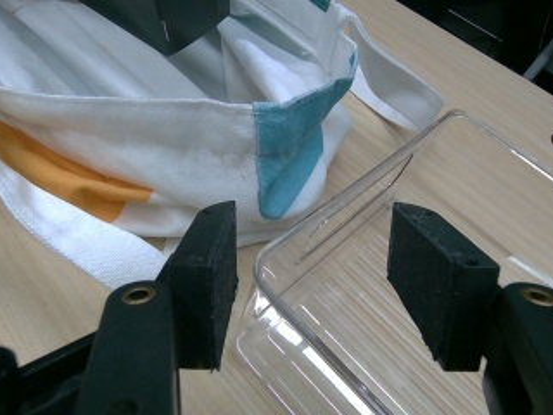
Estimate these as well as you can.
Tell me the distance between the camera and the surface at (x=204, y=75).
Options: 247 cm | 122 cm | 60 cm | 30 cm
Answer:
30 cm
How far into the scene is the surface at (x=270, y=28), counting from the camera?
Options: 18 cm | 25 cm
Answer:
25 cm
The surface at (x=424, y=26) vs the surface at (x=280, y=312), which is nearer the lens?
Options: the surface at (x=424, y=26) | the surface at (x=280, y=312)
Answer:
the surface at (x=280, y=312)
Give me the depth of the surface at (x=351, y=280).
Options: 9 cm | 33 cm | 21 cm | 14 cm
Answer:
21 cm
